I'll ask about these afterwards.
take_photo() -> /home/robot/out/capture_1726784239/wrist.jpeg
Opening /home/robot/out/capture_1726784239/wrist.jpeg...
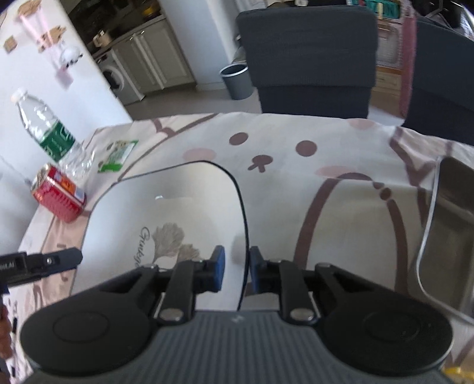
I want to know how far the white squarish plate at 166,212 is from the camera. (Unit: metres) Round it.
0.22 m
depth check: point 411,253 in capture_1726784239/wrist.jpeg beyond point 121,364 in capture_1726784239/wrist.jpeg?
yes
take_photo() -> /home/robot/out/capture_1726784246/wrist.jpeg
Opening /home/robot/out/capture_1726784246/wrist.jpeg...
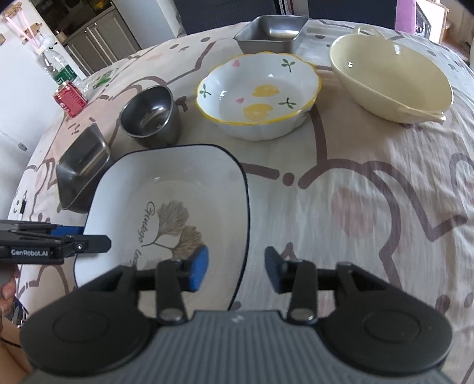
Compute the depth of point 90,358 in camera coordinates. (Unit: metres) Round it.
0.03 m
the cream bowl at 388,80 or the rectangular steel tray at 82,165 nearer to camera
the cream bowl
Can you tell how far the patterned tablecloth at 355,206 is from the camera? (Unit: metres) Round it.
0.19 m
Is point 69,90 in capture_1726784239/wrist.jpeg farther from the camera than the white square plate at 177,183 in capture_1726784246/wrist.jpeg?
yes
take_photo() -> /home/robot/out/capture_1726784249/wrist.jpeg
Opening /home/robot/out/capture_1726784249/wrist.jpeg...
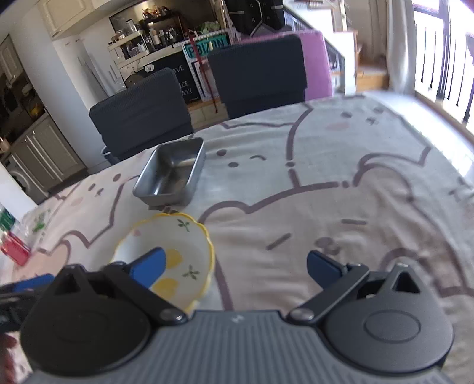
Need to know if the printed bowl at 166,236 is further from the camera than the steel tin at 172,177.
no
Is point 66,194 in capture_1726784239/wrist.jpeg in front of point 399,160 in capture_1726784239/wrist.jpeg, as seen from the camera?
no
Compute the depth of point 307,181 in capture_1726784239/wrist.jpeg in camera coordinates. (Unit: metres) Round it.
0.21 m
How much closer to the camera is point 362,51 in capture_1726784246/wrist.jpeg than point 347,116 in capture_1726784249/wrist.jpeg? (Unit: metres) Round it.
0.17 m
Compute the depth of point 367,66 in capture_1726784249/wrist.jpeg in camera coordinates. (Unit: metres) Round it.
1.86 m
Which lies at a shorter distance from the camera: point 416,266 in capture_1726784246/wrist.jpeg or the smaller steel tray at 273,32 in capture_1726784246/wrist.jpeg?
point 416,266 in capture_1726784246/wrist.jpeg
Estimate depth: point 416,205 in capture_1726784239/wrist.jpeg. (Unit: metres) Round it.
0.16 m
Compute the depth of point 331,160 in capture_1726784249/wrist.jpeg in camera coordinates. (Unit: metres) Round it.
0.33 m
